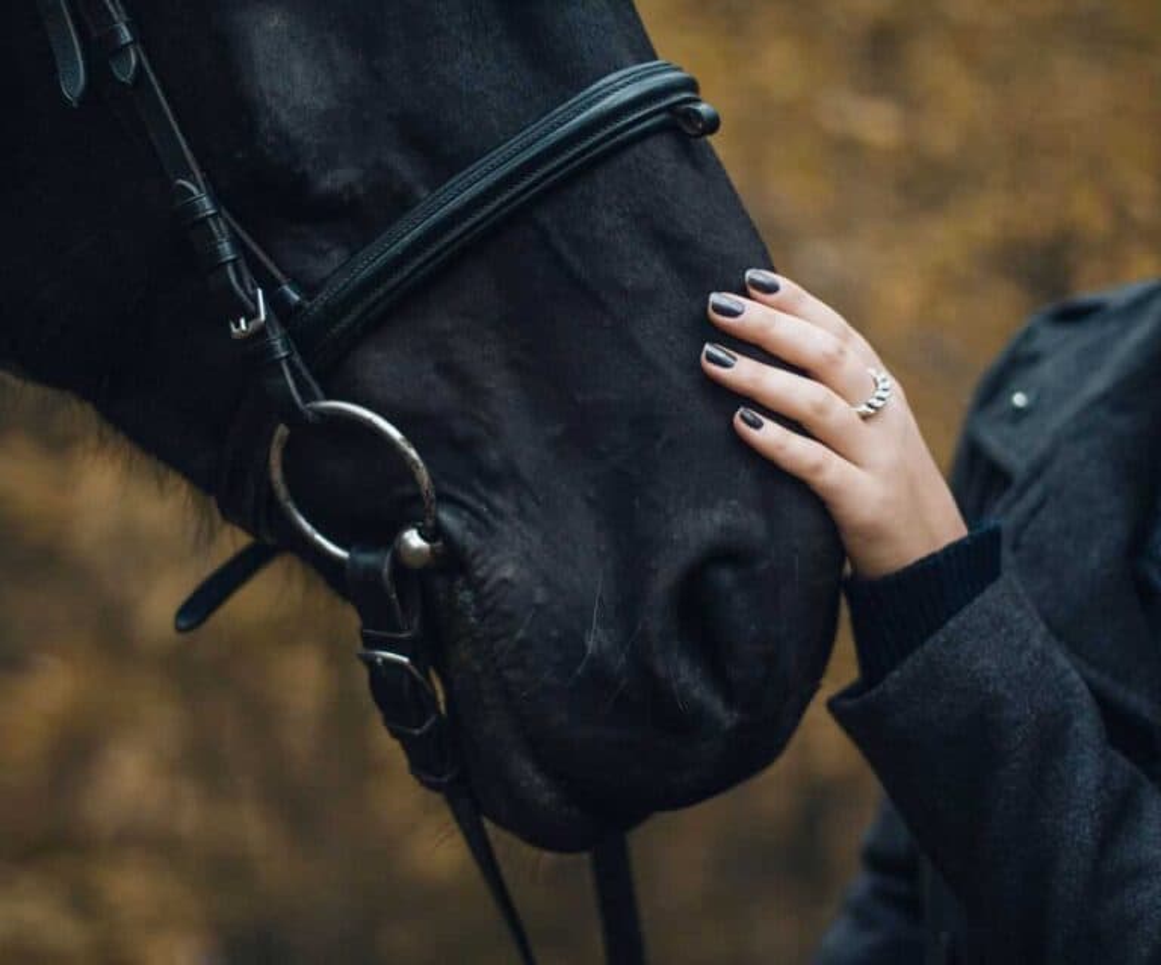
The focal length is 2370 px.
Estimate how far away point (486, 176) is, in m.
0.953
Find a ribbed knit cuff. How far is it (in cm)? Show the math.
Pixel: (918, 599)
Edges: (856, 649), (1000, 536)
Apparent size = sqrt((1000 - 856)**2 + (649 - 536)**2) = 183 px
True size ~ 8.0 cm
Distance = focal length * true size / apparent size = 2370 * 8.0 / 183 = 103.6 cm
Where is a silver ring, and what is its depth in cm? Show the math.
Pixel: (399, 446)
Edges: (277, 428), (439, 545)
Apparent size = sqrt((439 - 277)**2 + (545 - 428)**2) = 200 px
True size ~ 8.1 cm
Distance = focal length * true size / apparent size = 2370 * 8.1 / 200 = 96.0 cm
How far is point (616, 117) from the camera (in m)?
0.957
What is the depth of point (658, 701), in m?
0.949
